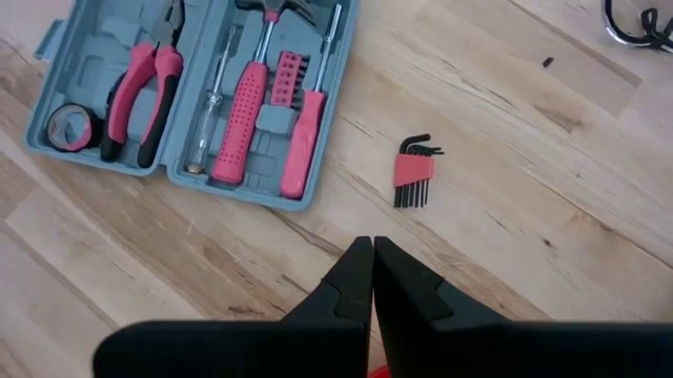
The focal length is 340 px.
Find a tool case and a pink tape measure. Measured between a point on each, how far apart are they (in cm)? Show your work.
Tool case: at (89, 41), depth ≈ 31.3 cm
Pink tape measure: at (76, 124), depth ≈ 29.2 cm
Difference across the image ≈ 8.1 cm
Depth difference = 31.3 - 29.2 = 2.1 cm
Straight-line distance = √(difference across the image² + depth difference²) = √(8.1² + 2.1²) = 8.4 cm
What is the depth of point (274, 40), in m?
0.299
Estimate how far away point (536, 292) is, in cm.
26.9
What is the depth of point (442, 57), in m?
0.307
